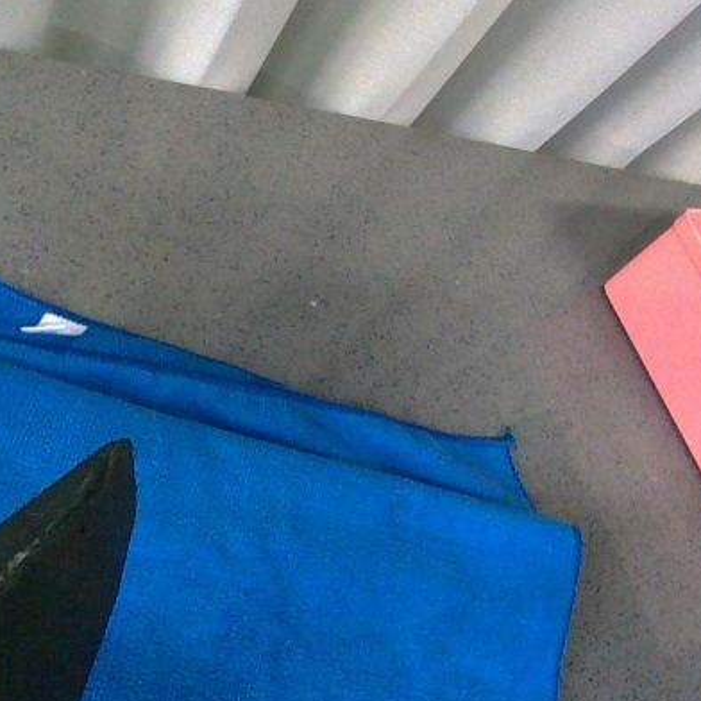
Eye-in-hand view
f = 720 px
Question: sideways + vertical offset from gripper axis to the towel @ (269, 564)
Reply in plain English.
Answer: It's 5.0 cm to the left and 20.4 cm down.

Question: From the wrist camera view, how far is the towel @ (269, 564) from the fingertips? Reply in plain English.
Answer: Estimated at 26.5 cm.

